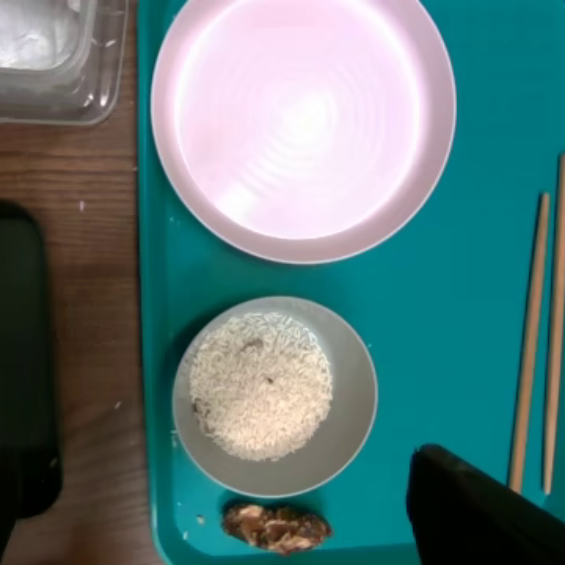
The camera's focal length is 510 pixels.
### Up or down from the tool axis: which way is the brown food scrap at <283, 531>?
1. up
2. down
2.

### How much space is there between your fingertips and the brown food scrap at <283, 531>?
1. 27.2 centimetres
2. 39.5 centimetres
1.

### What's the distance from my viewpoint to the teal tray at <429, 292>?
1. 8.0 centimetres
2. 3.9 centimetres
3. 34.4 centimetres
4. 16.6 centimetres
3.

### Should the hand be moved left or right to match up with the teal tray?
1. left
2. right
2.

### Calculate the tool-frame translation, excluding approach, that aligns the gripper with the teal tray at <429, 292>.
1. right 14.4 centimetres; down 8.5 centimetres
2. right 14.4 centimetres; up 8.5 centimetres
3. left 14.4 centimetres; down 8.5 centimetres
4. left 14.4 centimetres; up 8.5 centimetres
1.

